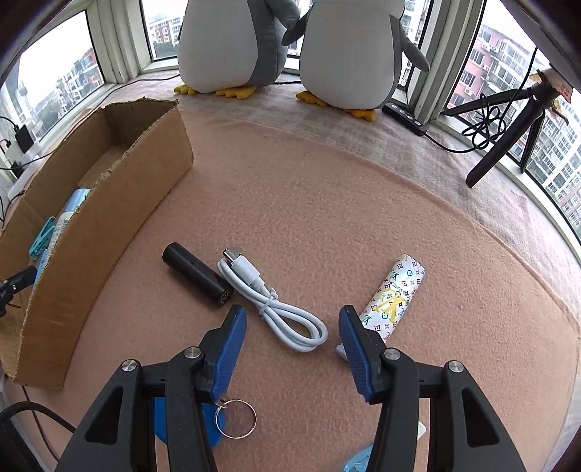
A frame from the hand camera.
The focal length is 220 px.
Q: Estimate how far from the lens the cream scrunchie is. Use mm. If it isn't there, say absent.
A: absent
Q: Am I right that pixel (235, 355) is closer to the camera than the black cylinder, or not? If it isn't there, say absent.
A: yes
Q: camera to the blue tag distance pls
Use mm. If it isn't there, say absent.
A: 102 millimetres
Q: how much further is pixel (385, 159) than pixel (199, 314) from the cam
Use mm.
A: 73 millimetres
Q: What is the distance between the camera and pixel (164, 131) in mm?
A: 125 millimetres
